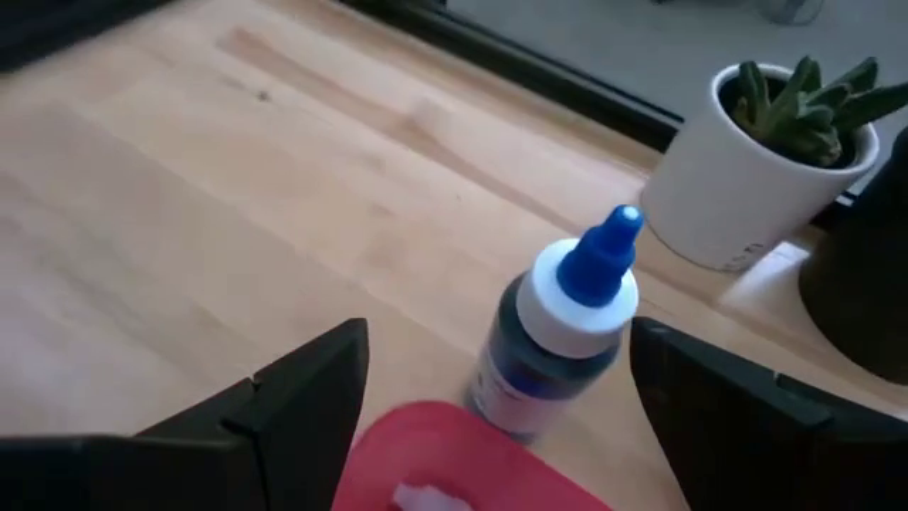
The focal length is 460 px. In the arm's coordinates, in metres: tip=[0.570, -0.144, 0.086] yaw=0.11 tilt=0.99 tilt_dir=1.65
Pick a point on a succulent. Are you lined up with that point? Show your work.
Succulent: at (796, 121)
Spot straight below the gripper: (495, 374)
Error right in the picture ~ 0.119 m
Error up in the picture ~ 0.097 m
Picture right, in the arm's axes = (cos(yaw), sin(yaw)) = (cos(0.11), sin(0.11)) = (0.994, 0.110)
Picture up, in the arm's axes = (-sin(yaw), cos(yaw)) = (-0.110, 0.994)
Move = error right * picture right + error up * picture up = 0.119 * (0.994, 0.110) + 0.097 * (-0.110, 0.994) = (0.108, 0.110) m
Goal = tip + move = (0.570, -0.144) + (0.108, 0.110) = (0.678, -0.034) m
Length of the move = sqrt(0.108**2 + 0.110**2) = 0.154 m
Lined up (within 0.02 m)? 0.154 >= 0.02, so no
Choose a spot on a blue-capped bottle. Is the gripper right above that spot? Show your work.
Blue-capped bottle: at (569, 303)
Spot straight below the gripper: (495, 374)
Error right in the picture ~ 0.014 m
Error up in the picture ~ 0.005 m
Picture right, in the arm's axes = (cos(yaw), sin(yaw)) = (cos(0.11), sin(0.11)) = (0.994, 0.110)
Picture up, in the arm's axes = (-sin(yaw), cos(yaw)) = (-0.110, 0.994)
Move = error right * picture right + error up * picture up = 0.014 * (0.994, 0.110) + 0.005 * (-0.110, 0.994) = (0.013, 0.007) m
Goal = tip + move = (0.570, -0.144) + (0.013, 0.007) = (0.583, -0.137) m
Length of the move = sqrt(0.013**2 + 0.007**2) = 0.015 m
Lined up (within 0.02 m)? 0.015 < 0.02, so yes
